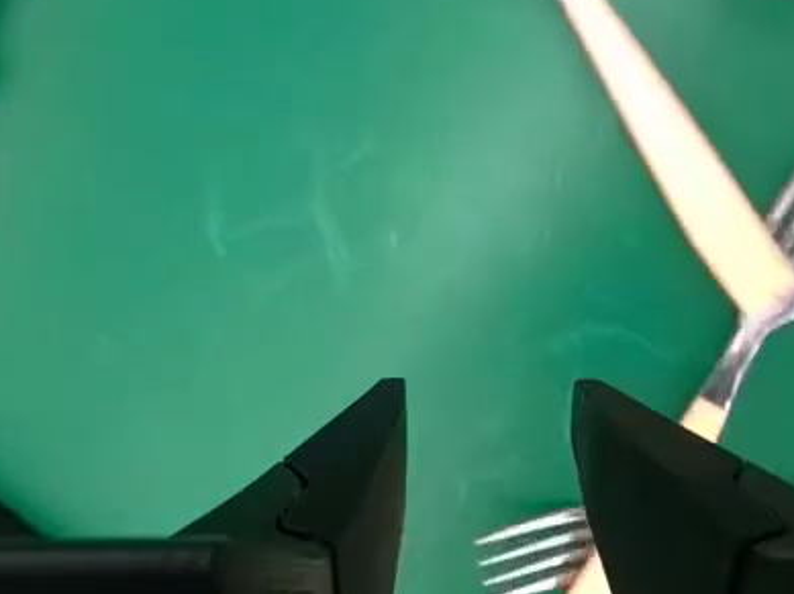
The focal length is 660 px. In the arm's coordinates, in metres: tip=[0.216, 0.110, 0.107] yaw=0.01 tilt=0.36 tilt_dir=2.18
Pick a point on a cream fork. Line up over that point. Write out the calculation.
Cream fork: pixel (666, 164)
Spot straight below the gripper: (535, 332)
Error right in the image ≈ 0.041 m
Error up in the image ≈ 0.054 m
Image right, in the arm's axes = (cos(yaw), sin(yaw)) = (cos(0.01), sin(0.01)) = (1.000, 0.010)
Image up, in the arm's axes = (-sin(yaw), cos(yaw)) = (-0.010, 1.000)
Move = error right · image right + error up · image up = 0.041 · (1.000, 0.010) + 0.054 · (-0.010, 1.000) = (0.040, 0.054) m
Goal = tip + move = (0.216, 0.110) + (0.040, 0.054) = (0.256, 0.164) m
Distance to move = √(0.040² + 0.054²) = 0.067 m
Already lined up (within 0.02 m)? 0.067 ≥ 0.02, so no
